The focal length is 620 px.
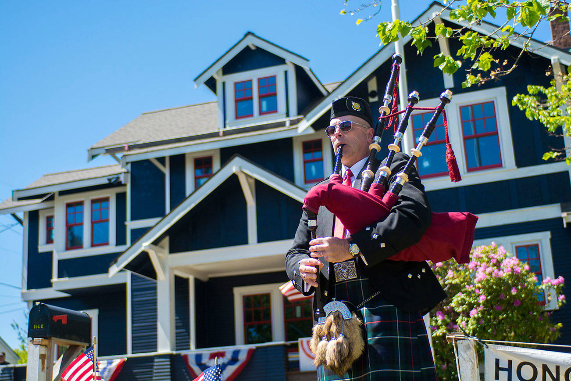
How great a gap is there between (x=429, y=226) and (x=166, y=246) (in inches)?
480

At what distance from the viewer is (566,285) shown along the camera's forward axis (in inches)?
514

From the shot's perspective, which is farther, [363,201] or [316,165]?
[316,165]

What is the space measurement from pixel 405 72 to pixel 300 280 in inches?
374

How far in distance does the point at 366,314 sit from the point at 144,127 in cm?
1795

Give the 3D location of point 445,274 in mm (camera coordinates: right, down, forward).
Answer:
(2915, 1531, 11344)

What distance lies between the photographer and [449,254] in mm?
3178

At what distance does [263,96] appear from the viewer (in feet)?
56.6

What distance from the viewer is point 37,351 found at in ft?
30.7

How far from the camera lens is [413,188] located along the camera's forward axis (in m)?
3.20

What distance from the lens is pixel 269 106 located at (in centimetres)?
1720

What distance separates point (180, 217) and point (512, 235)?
7.38 metres

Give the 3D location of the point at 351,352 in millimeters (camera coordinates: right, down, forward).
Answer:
(319, 787, 3031)

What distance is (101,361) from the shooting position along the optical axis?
1503 cm

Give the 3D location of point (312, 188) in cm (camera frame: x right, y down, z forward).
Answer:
(14, -1, 310)

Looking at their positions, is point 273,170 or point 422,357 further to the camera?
point 273,170

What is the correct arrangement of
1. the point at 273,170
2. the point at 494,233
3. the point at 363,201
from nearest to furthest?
1. the point at 363,201
2. the point at 494,233
3. the point at 273,170

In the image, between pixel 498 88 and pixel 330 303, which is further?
pixel 498 88

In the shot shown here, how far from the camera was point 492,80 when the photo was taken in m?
14.2

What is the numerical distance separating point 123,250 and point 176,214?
14.9ft

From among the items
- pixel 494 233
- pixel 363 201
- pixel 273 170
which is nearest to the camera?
pixel 363 201

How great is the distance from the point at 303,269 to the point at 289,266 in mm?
363

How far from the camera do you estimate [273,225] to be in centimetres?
1423
